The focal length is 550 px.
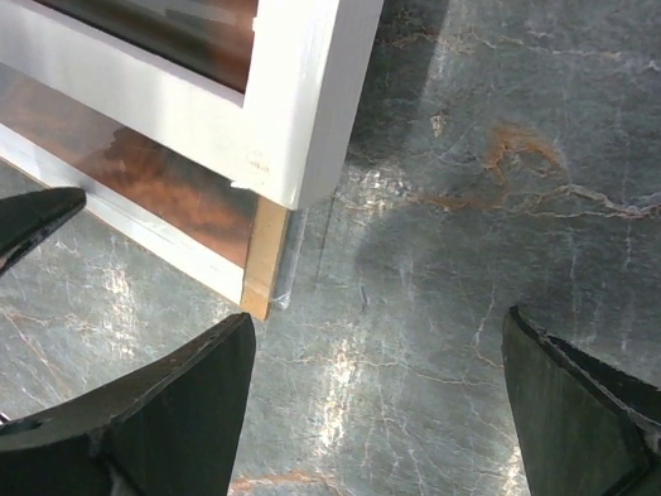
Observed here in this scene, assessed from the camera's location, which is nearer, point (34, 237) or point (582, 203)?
point (582, 203)

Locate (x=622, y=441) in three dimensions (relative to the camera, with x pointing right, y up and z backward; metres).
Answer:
(0.041, -0.027, -0.072)

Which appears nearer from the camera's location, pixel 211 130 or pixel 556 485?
pixel 556 485

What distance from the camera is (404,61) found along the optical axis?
5.45 inches

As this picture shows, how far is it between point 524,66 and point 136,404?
0.348ft

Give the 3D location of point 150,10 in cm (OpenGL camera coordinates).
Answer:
(-5.1, 6.8, -16.4)

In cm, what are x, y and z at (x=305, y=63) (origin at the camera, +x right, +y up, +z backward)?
(-0.5, 4.0, -12.2)

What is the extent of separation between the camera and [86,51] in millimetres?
156

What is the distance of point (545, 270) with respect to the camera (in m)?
0.137

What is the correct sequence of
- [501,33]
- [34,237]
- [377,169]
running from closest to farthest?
[501,33] < [377,169] < [34,237]

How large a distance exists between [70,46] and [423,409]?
0.151m

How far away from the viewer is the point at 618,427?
73 mm

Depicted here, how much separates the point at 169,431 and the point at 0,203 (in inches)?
6.06

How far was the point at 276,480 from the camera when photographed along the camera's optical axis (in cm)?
23.4

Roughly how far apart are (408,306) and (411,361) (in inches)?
0.78

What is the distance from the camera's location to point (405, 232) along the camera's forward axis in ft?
0.512

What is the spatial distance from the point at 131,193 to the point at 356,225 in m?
0.093

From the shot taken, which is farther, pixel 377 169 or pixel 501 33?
pixel 377 169

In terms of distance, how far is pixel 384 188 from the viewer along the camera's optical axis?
0.155m

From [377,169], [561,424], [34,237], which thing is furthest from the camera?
[34,237]

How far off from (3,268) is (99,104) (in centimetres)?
6.9

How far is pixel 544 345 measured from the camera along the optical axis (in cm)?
11.1

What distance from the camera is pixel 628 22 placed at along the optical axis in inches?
4.28
